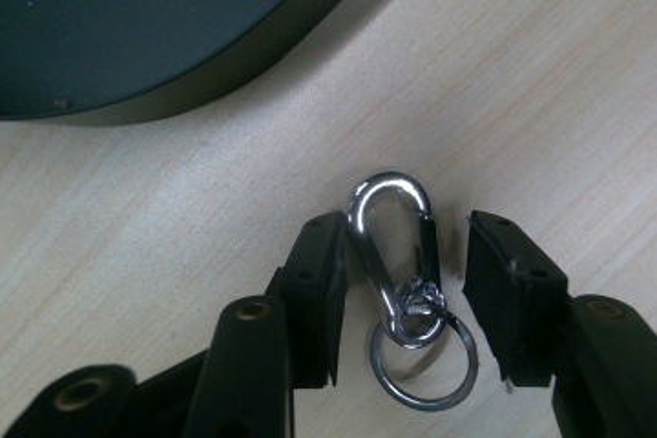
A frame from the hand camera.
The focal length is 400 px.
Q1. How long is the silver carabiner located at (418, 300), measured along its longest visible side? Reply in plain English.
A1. It's about 44 mm long.

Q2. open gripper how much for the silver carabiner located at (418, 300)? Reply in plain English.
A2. I'd say 19 mm.

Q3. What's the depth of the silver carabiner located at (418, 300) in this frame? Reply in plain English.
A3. 93 mm, roughly.

